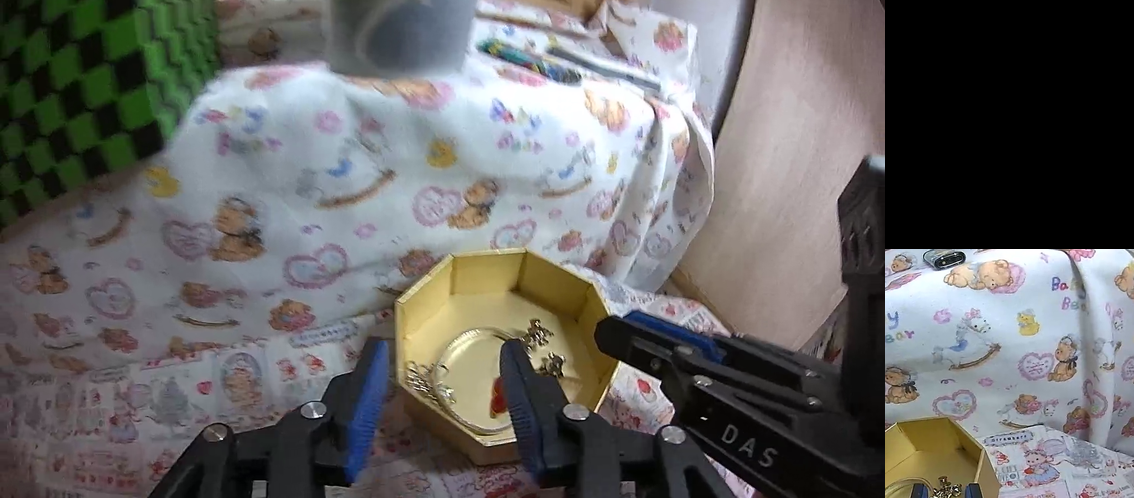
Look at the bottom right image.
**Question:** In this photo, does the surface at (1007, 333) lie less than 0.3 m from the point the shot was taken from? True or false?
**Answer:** true

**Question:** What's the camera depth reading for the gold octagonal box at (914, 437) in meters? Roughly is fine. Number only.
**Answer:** 0.20

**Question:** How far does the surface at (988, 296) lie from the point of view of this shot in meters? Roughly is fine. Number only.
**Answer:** 0.16

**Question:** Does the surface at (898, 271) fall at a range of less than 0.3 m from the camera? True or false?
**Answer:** true

